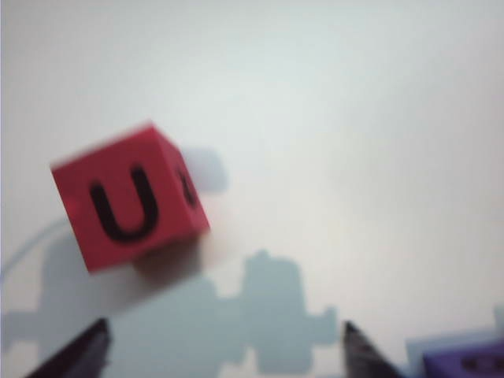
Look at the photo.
Input: left/right + up/down from the tool axis to the red block
Give it in cm. No need to be exact.
Output: 5cm left, 0cm up.
Input: From the tips of the fingers, how far forward along the approach axis is the red block? Give it in cm. No need to be exact.
Output: 7cm.
